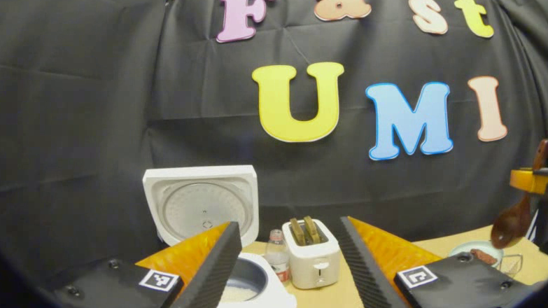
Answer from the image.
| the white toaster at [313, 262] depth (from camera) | 0.540m |
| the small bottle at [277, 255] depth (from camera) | 0.581m |
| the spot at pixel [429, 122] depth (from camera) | 0.750m |
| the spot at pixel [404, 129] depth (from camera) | 0.781m |
